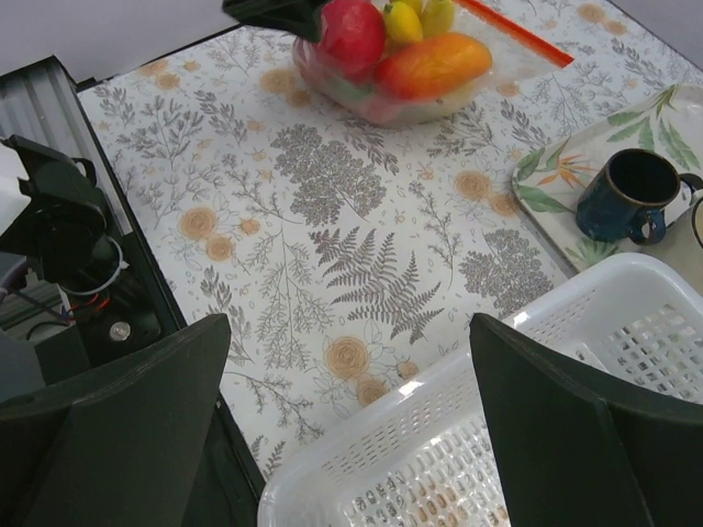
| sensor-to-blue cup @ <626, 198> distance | 37 cm. |
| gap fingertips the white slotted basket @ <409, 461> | 26 cm. |
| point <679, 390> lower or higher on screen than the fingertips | Lower. |
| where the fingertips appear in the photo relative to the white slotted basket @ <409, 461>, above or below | Above. |
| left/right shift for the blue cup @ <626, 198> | Right: 24 cm. |
